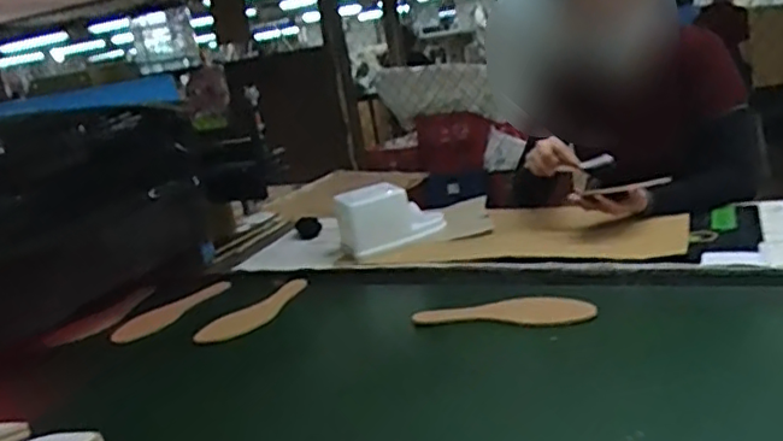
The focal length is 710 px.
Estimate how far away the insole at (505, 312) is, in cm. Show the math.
Opposite edges: (412, 314), (598, 312)
True size ≈ 25.2 cm
Size in the image = sqrt((598 - 412)^2 + (314 - 312)^2) = 186 px
Distance = focal length * true size / size in the image = 710 * 25.2 / 186 = 96.2 cm
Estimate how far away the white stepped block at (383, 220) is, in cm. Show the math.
Opposite edges: (340, 246), (444, 216)
True size ≈ 19.2 cm
Size in the image = sqrt((444 - 340)^2 + (246 - 216)^2) = 108 px
Distance = focal length * true size / size in the image = 710 * 19.2 / 108 = 126.2 cm
